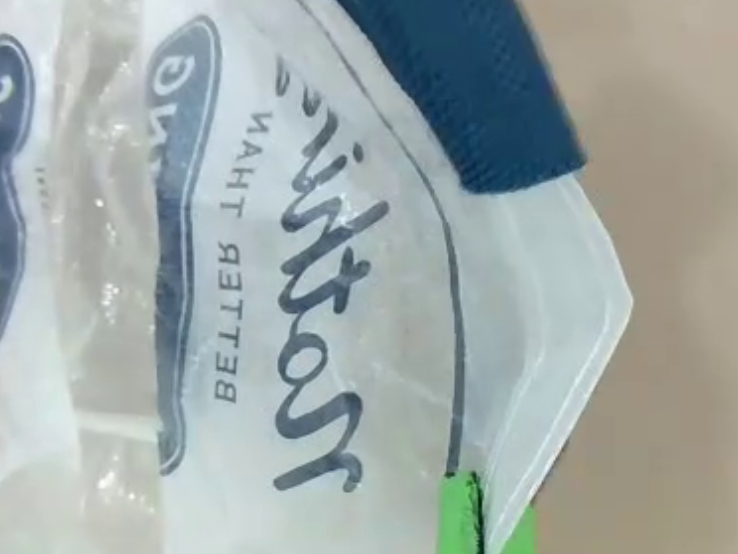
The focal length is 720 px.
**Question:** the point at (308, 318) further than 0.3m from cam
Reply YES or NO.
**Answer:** NO.

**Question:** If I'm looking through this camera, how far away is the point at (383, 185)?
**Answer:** 0.132m.

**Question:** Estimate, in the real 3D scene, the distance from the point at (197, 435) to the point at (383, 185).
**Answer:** 0.078m.

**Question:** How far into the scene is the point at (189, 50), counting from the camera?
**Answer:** 0.159m.

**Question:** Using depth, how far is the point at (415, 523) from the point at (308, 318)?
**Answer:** 0.045m.

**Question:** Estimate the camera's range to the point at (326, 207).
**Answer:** 0.139m.

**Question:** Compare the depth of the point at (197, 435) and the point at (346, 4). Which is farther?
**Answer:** The point at (197, 435).

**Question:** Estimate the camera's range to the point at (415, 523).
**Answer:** 0.132m.

